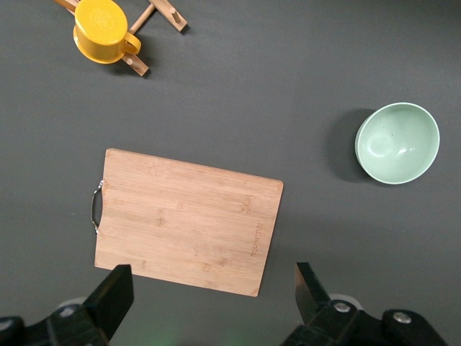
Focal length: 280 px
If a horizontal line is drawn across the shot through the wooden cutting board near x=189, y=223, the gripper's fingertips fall below it.
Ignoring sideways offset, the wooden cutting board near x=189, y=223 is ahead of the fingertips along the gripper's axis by 14.2 inches.
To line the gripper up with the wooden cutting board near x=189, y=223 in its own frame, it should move 2.8 inches to the left and 2.4 inches down.
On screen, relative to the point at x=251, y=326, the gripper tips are higher.
